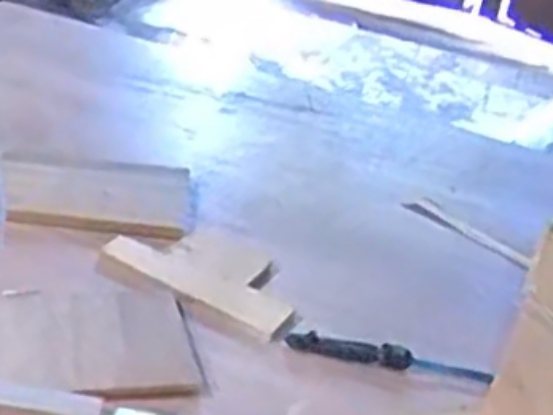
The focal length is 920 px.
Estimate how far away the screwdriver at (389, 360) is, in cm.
84.5
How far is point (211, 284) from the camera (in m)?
0.93
